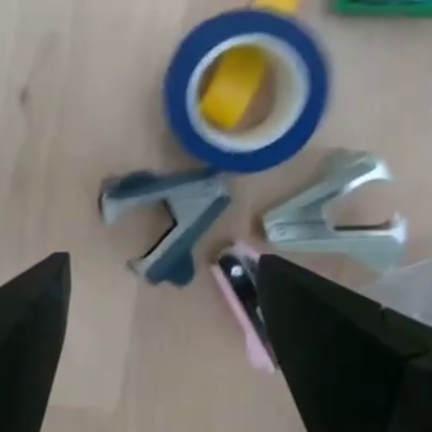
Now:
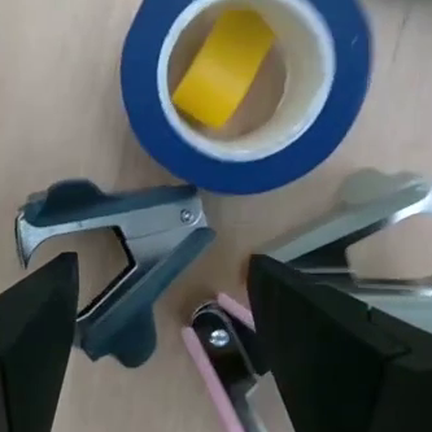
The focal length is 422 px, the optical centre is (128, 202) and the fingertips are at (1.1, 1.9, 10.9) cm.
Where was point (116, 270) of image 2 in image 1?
[165, 226]
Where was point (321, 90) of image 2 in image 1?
[300, 100]
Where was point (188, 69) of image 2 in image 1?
[208, 88]
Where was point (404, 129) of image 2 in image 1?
[365, 117]
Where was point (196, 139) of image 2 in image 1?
[216, 136]
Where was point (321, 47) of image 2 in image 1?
[298, 73]
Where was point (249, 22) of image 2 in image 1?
[249, 56]
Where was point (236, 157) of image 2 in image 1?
[242, 150]
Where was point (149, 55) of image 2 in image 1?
[182, 85]
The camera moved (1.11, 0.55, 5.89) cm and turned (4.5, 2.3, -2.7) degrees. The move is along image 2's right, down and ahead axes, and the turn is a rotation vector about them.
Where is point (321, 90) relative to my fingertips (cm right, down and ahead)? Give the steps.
In image 1: (300, 100)
Lens distortion: small
Without the rotation = (300, 100) rotated by (-4.5, -2.3, 2.7) degrees = (282, 143)
Parallax in y = 143 - 90 = 53 px
Pixels from centre = 143 - 202 = -59 px
Depth = (focal length * move down - pixels from centre * move ahead) / parallax = (422 * 0.55 - (-59) * 5.89) / 53 = (232.1 - (-347.51)) / 53 = 579.61 / 53 = 10.9 cm
Right of the camera = (x - centre x) * depth / focal length = (321 - 128) * 10.9 / 422 = 5.0 cm
Down from the camera = (y - centre y) * depth / focal length = (90 - 202) * 10.9 / 422 = -2.9 cm
From the fingertips = (right, down, depth) - fingertips = (5.0, -2.9, 10.9) - (1.1, 1.9, 10.9) = (3.9, -4.8, 0.0) cm
Is that point where the fingertips would close? no
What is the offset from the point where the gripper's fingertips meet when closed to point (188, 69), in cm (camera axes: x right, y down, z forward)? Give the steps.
In image 1: (208, 88)
Lens distortion: small
Without the rotation = (208, 88) rotated by (-4.5, -2.3, 2.7) degrees = (194, 127)
Parallax in y = 127 - 69 = 58 px
Pixels from centre = 127 - 202 = -75 px
Depth = (focal length * move down - pixels from centre * move ahead) / parallax = (422 * 0.55 - (-75) * 5.89) / 58 = (232.1 - (-441.75)) / 58 = 673.85 / 58 = 11.6 cm
Right of the camera = (x - centre x) * depth / focal length = (188 - 128) * 11.6 / 422 = 1.6 cm
Down from the camera = (y - centre y) * depth / focal length = (69 - 202) * 11.6 / 422 = -3.7 cm
From the fingertips = (right, down, depth) - fingertips = (1.6, -3.7, 11.6) - (1.1, 1.9, 10.9) = (0.5, -5.6, 0.7) cm
Is that point where the fingertips would close? no
